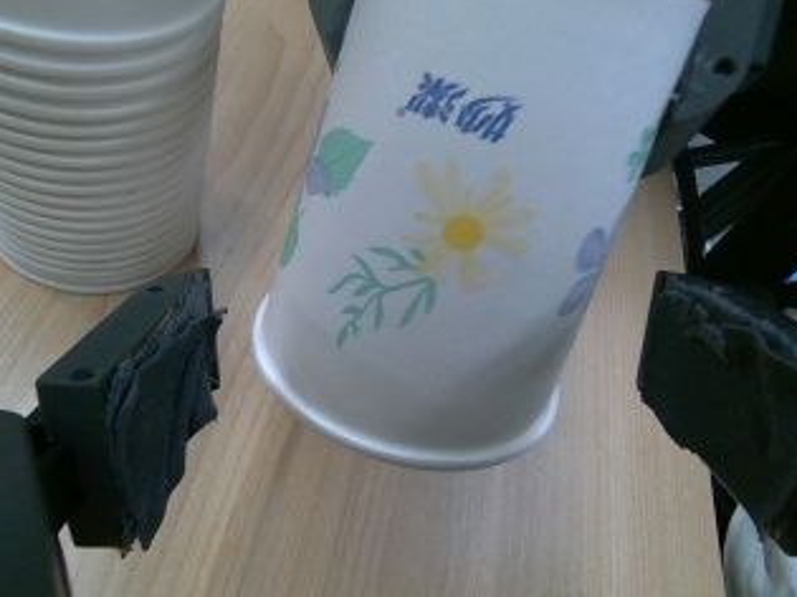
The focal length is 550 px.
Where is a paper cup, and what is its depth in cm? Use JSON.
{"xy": [502, 87], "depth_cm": 7.4}
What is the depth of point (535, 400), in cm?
9.8
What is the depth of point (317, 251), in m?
0.091
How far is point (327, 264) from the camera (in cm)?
9.0
